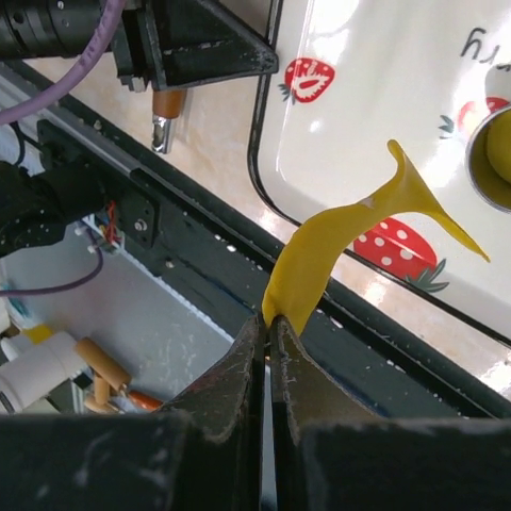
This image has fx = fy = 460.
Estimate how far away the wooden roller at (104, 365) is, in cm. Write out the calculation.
Physical span ≈ 10.9 cm
Opposite edges: (78, 341), (126, 385)
Apparent span = √((126 - 78)² + (385 - 341)²) = 65 px
Depth = focal length · physical span / apparent span = 460 · 10.9 / 65 = 77.1 cm
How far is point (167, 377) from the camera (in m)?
0.665
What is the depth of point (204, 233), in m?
0.469
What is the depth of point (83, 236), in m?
0.613
